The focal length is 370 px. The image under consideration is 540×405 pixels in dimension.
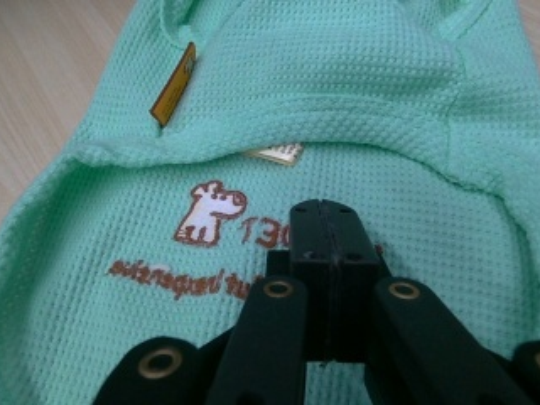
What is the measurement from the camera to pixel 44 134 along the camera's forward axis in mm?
155

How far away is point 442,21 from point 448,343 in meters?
0.138

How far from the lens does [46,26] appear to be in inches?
7.37

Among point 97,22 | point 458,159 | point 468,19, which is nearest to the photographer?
point 458,159

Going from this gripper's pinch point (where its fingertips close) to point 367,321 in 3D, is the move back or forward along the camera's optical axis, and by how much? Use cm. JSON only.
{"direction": "back", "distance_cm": 3.9}

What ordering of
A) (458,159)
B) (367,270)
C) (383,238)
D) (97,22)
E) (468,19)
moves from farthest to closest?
(97,22), (468,19), (458,159), (383,238), (367,270)

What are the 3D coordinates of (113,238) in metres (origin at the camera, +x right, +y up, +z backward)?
(-0.052, -0.012, -0.125)

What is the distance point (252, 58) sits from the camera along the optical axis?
13.6 cm

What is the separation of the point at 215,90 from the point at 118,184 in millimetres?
50

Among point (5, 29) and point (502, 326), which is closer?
point (502, 326)

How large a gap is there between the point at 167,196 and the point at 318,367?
77mm

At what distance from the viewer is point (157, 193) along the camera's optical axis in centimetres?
13.0

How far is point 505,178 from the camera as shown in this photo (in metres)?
0.112

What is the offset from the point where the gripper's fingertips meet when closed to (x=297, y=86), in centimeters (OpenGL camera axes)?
(-0.3, 4.7, -1.8)

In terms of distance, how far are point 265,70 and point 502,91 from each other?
8.1 cm

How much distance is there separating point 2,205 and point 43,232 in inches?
2.08

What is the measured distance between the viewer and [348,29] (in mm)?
128

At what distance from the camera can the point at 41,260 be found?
102 millimetres

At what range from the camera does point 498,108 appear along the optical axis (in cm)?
11.9

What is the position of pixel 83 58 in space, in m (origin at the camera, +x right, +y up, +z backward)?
(-0.086, 0.067, -0.172)

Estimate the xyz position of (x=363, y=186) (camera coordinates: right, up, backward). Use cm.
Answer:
(2.6, 0.4, -10.2)

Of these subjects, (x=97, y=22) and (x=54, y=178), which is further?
(x=97, y=22)

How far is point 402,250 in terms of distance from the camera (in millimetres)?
101

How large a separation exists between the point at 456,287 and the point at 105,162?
0.350 ft

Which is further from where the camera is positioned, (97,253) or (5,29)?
(5,29)

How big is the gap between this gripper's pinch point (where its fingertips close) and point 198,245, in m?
0.038

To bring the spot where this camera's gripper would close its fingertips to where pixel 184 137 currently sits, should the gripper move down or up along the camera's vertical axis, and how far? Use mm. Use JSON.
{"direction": "up", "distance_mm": 29}
